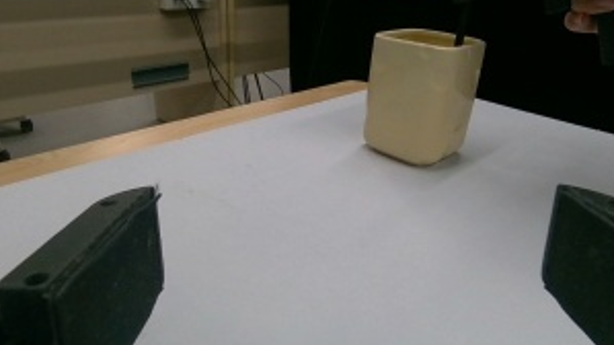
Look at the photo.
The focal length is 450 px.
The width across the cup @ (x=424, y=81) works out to 3.7 inches.
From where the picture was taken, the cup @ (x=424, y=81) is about 14.6 inches away.
